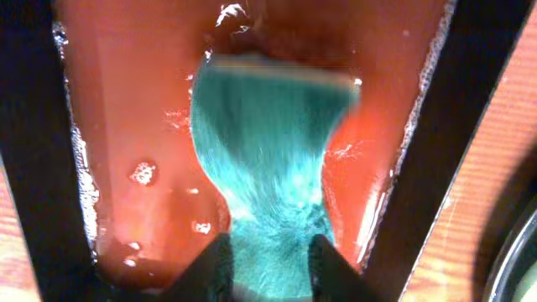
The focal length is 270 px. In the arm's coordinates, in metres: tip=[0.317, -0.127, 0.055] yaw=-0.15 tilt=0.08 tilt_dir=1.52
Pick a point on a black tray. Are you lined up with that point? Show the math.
Black tray: pixel (36, 148)
Where the gripper would land: (267, 217)
Gap right in the picture ≈ -0.109 m
Gap up in the picture ≈ 0.020 m
Picture right, in the arm's axes = (cos(yaw), sin(yaw)) = (cos(-0.15), sin(-0.15)) = (0.989, -0.149)
Picture up, in the arm's axes = (-sin(yaw), cos(yaw)) = (0.149, 0.989)
Move = gap right × picture right + gap up × picture up = -0.109 × (0.989, -0.149) + 0.020 × (0.149, 0.989) = (-0.105, 0.036) m
Target = tip + move = (0.317, -0.127) + (-0.105, 0.036) = (0.212, -0.091) m
Length of the move = √((-0.105)² + 0.036²) = 0.111 m
Lined up (within 0.02 m)? 0.111 ≥ 0.02, so no
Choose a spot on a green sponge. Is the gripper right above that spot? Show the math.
Green sponge: pixel (271, 105)
Where the gripper would land: (267, 217)
Gap right in the picture ≈ 0.001 m
Gap up in the picture ≈ 0.045 m
Picture right, in the arm's axes = (cos(yaw), sin(yaw)) = (cos(-0.15), sin(-0.15)) = (0.989, -0.149)
Picture up, in the arm's axes = (-sin(yaw), cos(yaw)) = (0.149, 0.989)
Move = gap right × picture right + gap up × picture up = 0.001 × (0.989, -0.149) + 0.045 × (0.149, 0.989) = (0.008, 0.044) m
Target = tip + move = (0.317, -0.127) + (0.008, 0.044) = (0.325, -0.083) m
Length of the move = √(0.008² + 0.044²) = 0.045 m
Lined up (within 0.02 m)? 0.045 ≥ 0.02, so no
